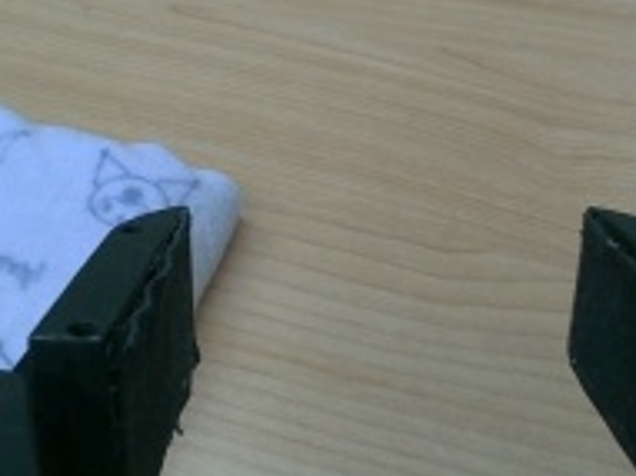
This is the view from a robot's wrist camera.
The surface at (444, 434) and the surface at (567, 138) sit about 11.7 centimeters from each other.
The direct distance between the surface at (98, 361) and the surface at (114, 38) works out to 24.7 centimeters.
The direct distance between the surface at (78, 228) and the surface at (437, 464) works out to 10.5 centimeters.
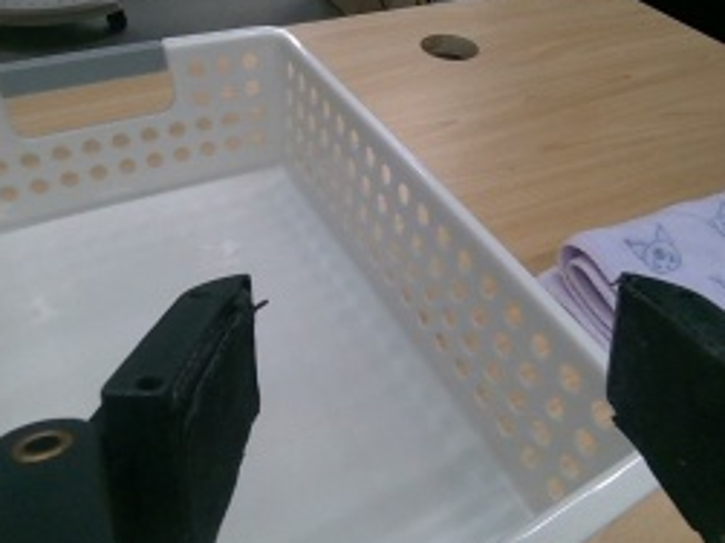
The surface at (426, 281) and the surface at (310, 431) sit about 7.8 centimeters from each other.
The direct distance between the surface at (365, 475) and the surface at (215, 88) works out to 21.8 centimeters.
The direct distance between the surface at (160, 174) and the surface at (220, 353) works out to 29.4 centimeters.
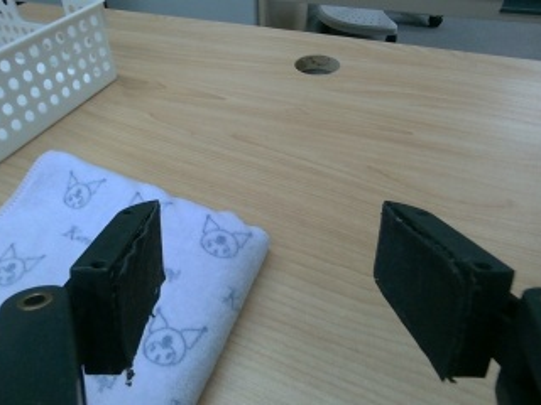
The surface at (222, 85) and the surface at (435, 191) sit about 23.3 centimeters from each other.
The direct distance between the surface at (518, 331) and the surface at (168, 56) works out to 45.1 centimeters.
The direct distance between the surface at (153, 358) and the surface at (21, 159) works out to 24.0 centimeters.
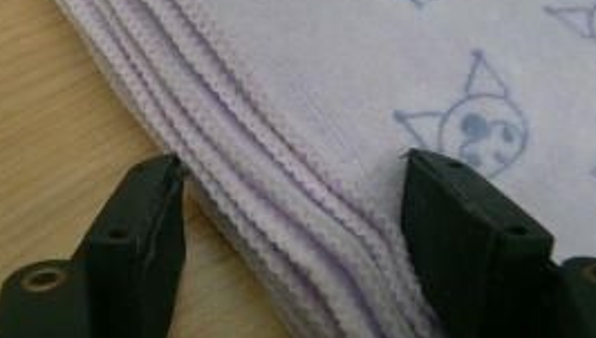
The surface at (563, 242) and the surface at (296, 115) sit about 5.5 centimeters from each other.
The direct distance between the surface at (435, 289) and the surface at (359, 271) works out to 1.3 centimeters.
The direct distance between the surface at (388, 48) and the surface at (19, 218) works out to 8.9 centimeters.
